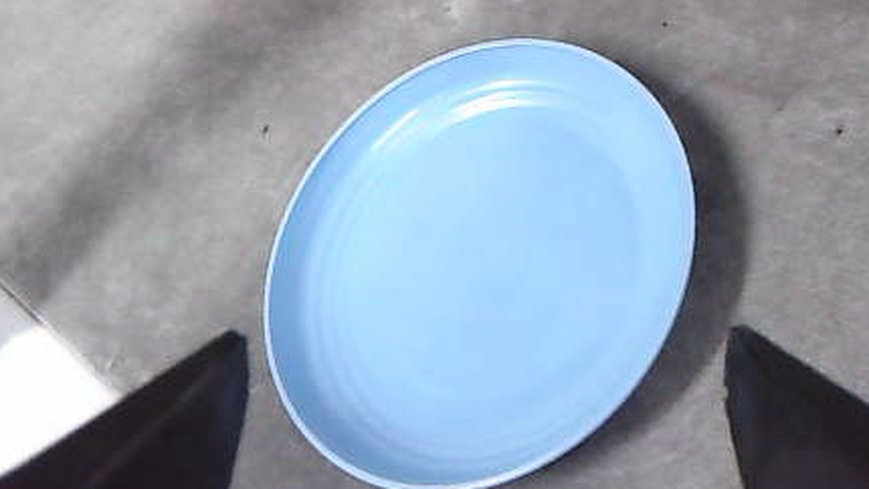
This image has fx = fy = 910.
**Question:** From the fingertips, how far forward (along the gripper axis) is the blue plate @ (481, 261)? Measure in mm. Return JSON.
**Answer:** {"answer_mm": 243}

